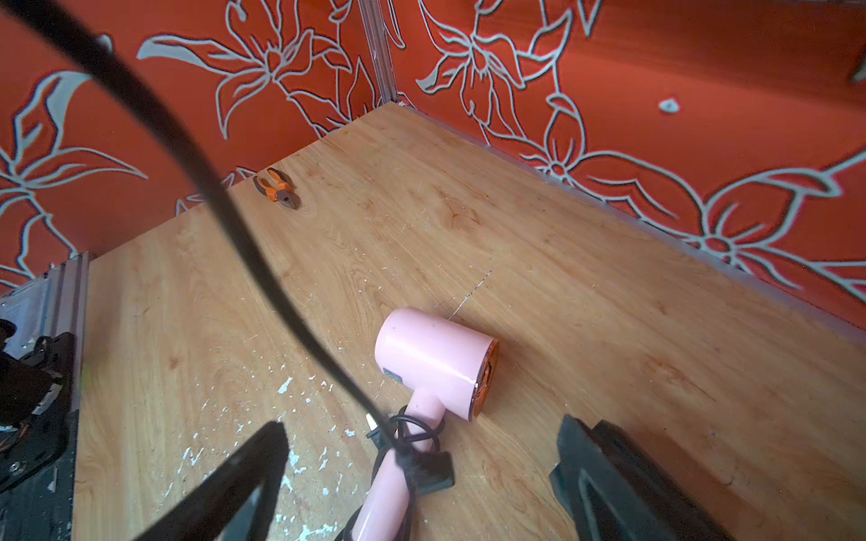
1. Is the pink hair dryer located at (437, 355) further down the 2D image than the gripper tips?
No.
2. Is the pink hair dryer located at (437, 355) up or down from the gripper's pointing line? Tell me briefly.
It's down in the gripper's frame.
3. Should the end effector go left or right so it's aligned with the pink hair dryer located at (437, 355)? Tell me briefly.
Right!
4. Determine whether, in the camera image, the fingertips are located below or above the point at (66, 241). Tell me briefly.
The fingertips appear below the point at (66, 241) in the camera image.
